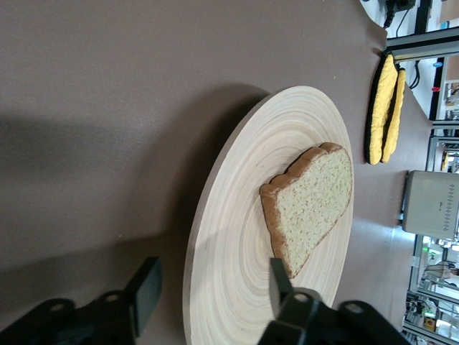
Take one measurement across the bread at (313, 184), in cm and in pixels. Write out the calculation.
True size ≈ 14.2 cm
Endpoints: (270, 242), (342, 147)
Size in the image = sqrt((342 - 270)^2 + (242 - 147)^2) = 119 px
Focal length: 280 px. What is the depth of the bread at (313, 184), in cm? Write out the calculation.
Depth = focal length * true size / size in the image = 280 * 14.2 / 119 = 33.4 cm
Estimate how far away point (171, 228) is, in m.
0.20
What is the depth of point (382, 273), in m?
0.89
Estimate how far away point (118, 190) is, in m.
0.17
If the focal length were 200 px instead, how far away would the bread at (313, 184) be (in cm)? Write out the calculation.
Depth = focal length * true size / size in the image = 200 * 14.2 / 119 = 23.9 cm
